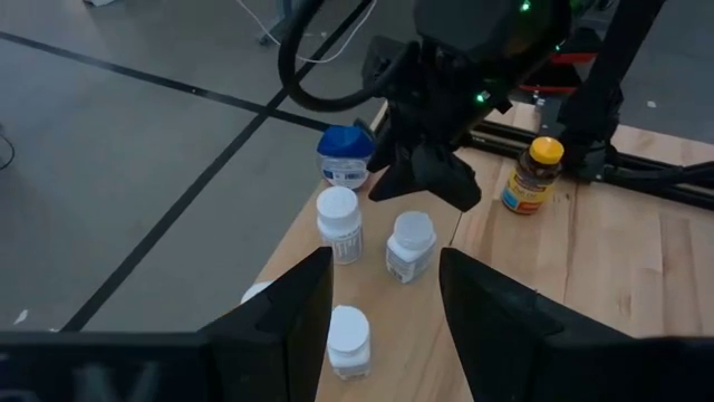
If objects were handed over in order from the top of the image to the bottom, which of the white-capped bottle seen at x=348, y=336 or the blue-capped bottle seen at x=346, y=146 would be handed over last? the white-capped bottle
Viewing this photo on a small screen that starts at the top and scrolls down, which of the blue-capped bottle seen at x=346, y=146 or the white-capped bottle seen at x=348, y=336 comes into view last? the white-capped bottle
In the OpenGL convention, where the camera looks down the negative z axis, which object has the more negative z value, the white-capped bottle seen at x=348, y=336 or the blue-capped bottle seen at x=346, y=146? the blue-capped bottle
